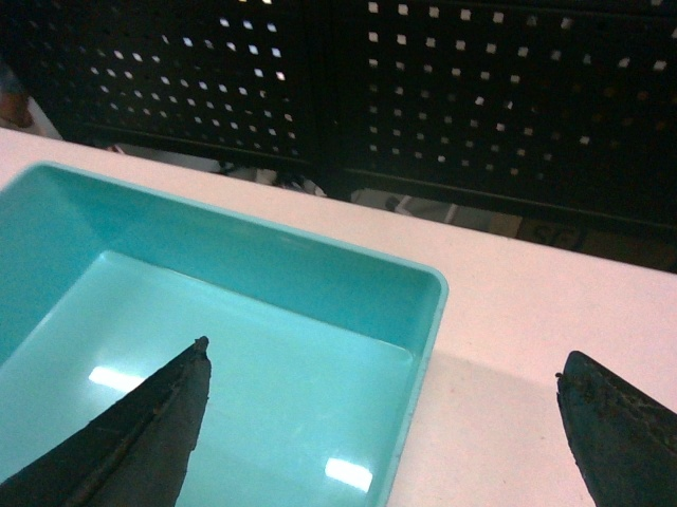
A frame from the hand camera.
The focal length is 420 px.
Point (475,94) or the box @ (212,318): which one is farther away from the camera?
point (475,94)
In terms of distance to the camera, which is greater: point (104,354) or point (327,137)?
point (327,137)
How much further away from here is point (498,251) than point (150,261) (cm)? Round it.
7
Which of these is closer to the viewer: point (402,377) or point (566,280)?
point (402,377)
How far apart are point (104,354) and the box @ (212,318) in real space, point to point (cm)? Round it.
9
